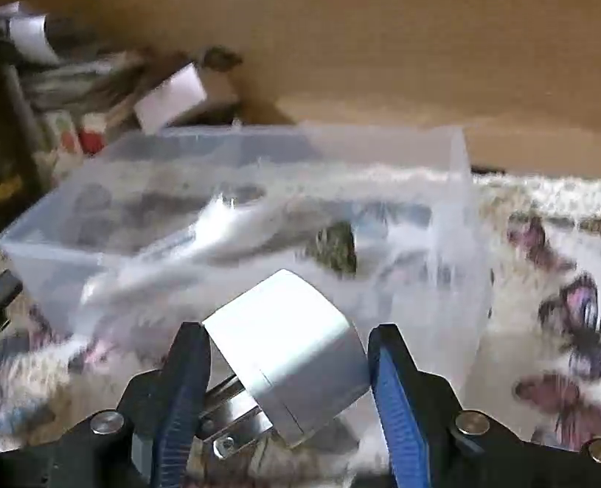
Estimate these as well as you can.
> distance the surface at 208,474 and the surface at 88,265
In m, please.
approximately 0.116 m
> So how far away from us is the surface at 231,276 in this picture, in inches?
approximately 7.4 in
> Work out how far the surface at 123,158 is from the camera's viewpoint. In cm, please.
approximately 34.0 cm
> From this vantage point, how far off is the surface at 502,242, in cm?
approximately 29.5 cm
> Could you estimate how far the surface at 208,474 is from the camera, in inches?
approximately 7.3 in
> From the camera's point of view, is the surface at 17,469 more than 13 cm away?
nope
